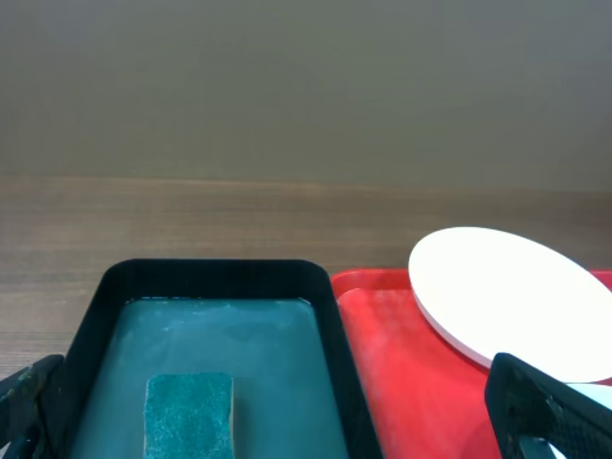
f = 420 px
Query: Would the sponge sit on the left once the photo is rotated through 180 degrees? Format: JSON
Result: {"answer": "no"}
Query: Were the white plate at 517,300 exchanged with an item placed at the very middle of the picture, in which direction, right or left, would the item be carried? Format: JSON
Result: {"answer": "right"}
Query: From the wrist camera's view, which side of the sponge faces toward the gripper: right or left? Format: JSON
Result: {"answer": "right"}
